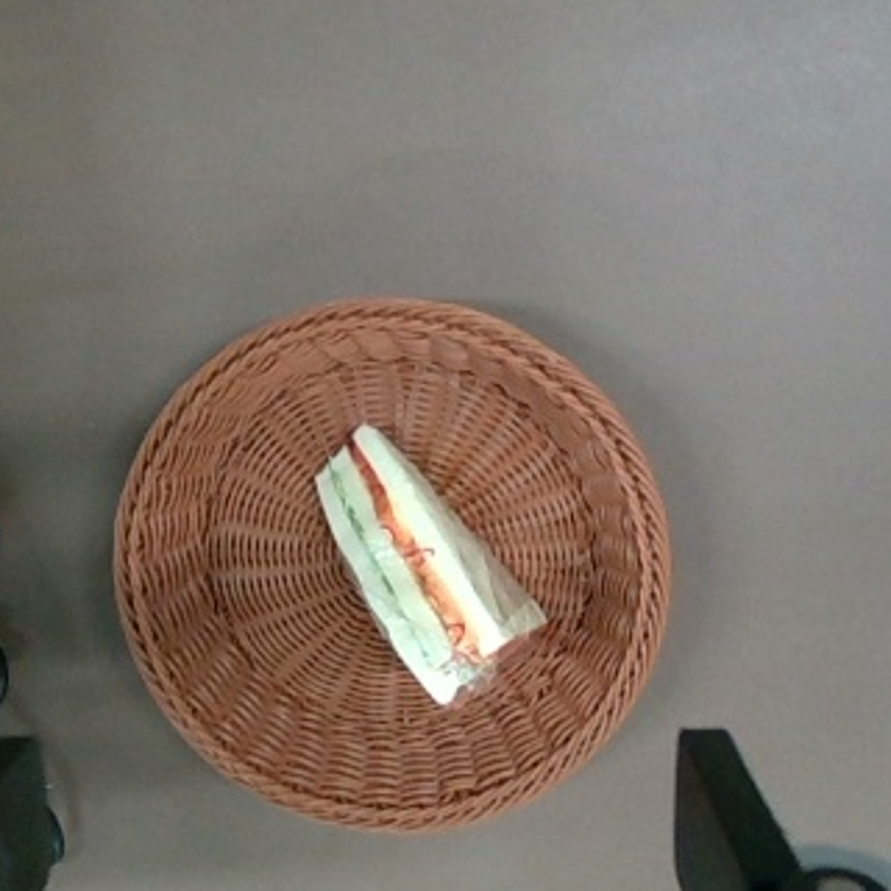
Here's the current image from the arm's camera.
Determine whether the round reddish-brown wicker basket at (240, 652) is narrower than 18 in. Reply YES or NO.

YES

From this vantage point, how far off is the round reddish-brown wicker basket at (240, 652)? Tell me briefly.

Depth: 24.5 in.

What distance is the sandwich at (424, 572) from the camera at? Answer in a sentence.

Its depth is about 20.7 in.

